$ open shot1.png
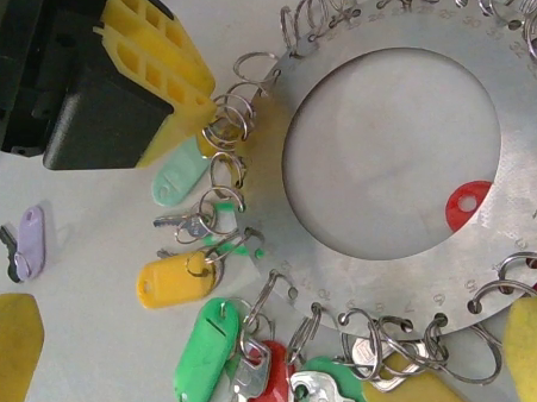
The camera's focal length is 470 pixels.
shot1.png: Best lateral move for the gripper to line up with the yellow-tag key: left.
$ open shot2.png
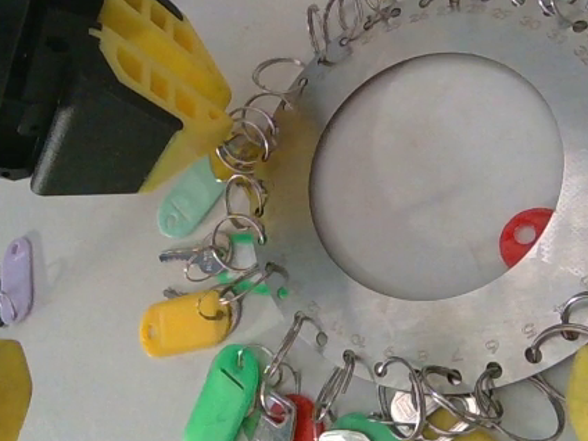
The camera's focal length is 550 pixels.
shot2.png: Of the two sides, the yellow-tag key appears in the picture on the left.
